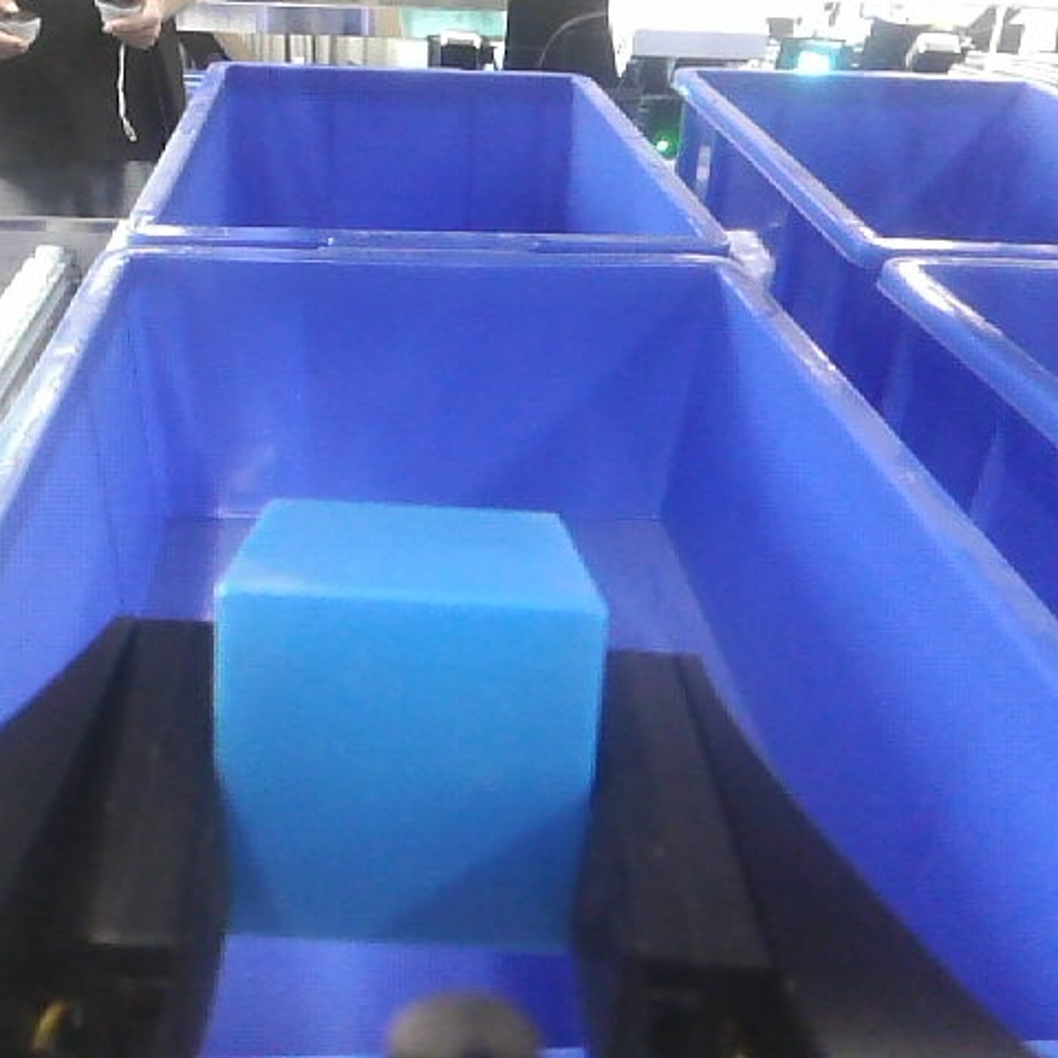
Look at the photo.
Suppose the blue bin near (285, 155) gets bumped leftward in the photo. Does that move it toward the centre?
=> No.
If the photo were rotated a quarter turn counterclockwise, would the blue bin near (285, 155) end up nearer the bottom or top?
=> Bottom.
